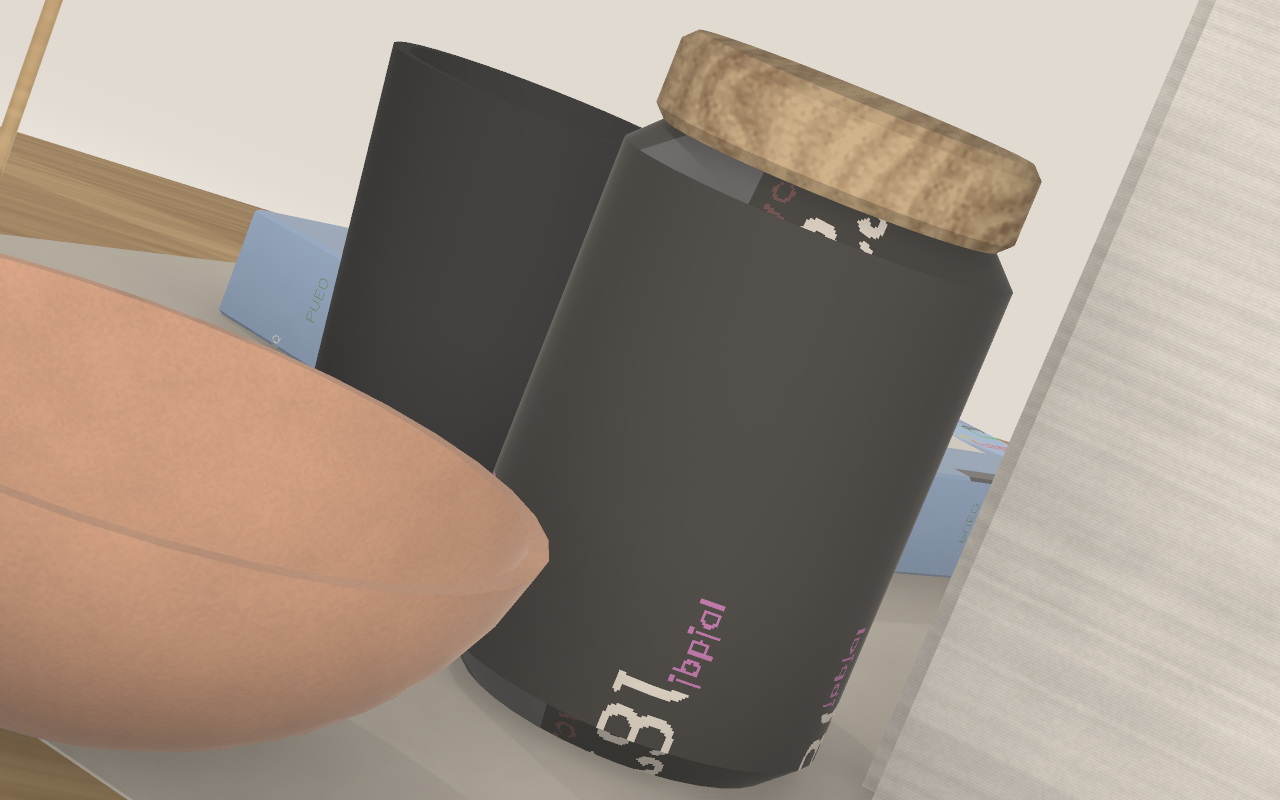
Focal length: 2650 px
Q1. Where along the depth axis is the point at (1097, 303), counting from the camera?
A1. around 43.2 centimeters

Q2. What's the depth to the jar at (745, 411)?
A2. around 39.9 centimeters

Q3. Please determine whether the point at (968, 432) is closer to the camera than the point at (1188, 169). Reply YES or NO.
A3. NO

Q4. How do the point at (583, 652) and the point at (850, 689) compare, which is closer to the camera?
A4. the point at (583, 652)

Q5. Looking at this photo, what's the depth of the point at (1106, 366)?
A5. around 43.2 centimeters

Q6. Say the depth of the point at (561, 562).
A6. around 40.9 centimeters

